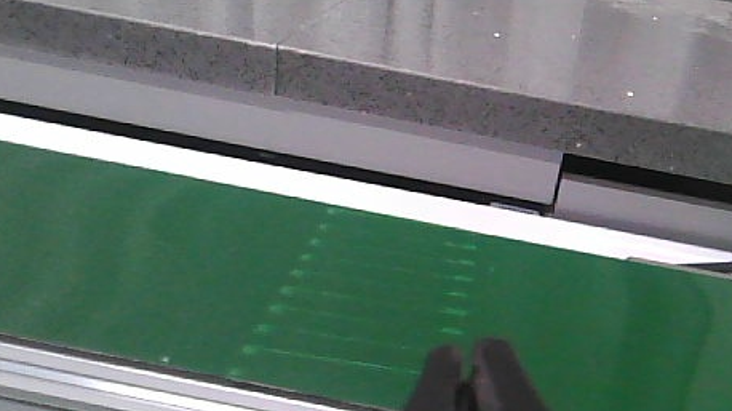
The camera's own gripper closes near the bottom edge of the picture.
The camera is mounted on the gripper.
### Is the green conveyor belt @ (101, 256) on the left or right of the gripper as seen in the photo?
left

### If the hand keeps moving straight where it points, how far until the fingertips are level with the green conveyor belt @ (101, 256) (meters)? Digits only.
0.213

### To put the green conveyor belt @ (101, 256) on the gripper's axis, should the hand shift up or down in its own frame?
down

